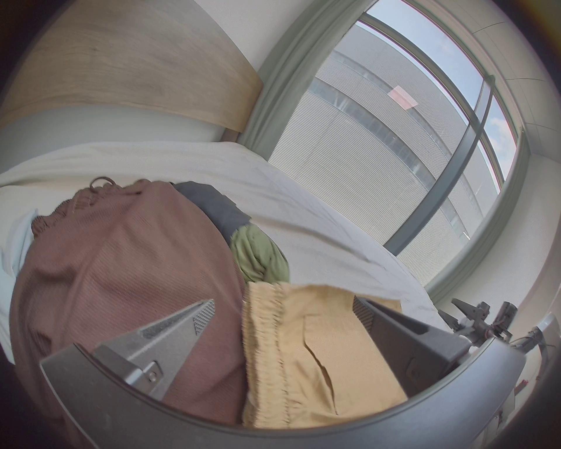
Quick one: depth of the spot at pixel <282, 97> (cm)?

80.4 centimetres.

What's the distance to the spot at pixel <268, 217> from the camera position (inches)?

15.3 inches.

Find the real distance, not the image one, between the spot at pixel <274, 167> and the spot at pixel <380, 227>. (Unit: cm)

106.8 centimetres.

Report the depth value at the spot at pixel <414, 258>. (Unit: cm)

115.0 centimetres.

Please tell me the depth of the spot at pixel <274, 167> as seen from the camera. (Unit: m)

1.018 metres.

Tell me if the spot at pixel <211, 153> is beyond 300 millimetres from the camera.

Yes.

